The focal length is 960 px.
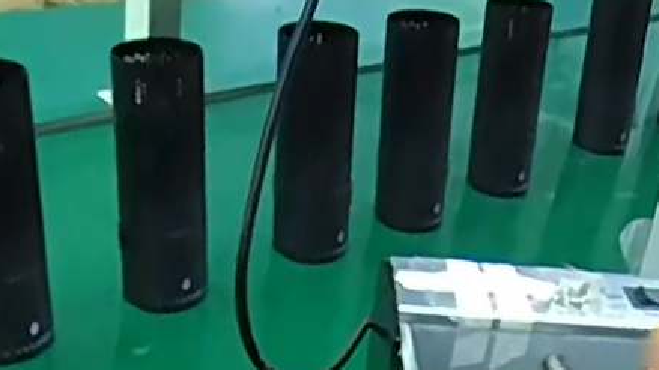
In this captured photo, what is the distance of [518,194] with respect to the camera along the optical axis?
857mm

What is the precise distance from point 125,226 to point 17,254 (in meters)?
0.08

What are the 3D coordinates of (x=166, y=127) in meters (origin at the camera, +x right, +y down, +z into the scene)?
(-0.099, -0.035, 0.584)

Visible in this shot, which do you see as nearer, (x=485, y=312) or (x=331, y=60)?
(x=485, y=312)

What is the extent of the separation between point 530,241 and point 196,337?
0.36m

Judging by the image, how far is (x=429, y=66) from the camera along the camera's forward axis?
2.411ft

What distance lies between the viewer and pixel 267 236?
699 millimetres

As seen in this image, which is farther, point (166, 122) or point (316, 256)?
point (316, 256)

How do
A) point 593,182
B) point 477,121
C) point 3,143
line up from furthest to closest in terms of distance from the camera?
point 593,182 → point 477,121 → point 3,143

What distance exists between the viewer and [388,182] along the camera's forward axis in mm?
770

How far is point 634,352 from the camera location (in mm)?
356

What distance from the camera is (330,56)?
66.4cm

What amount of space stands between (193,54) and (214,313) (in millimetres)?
177

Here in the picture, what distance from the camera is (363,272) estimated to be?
72.3 cm

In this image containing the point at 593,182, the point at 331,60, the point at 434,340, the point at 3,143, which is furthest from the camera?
the point at 593,182

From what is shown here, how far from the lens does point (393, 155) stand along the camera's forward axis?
0.77 metres

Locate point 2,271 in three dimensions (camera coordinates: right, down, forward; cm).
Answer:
(-18.2, 4.8, 53.6)

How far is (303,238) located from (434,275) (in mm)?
337

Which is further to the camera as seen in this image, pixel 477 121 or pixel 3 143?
pixel 477 121

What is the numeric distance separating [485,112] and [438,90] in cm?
11.2

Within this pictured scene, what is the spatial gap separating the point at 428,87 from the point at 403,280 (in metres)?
0.40

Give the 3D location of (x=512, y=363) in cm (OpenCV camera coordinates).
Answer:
(6.8, 6.6, 35.7)

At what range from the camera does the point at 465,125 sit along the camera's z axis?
856 mm
